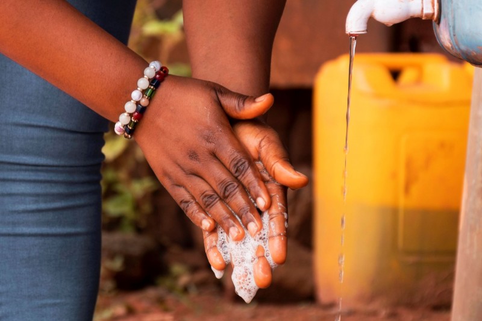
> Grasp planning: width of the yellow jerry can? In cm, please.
~23 cm.
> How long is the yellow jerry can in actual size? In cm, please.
~39 cm.
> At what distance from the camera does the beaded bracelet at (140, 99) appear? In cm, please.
~84 cm.
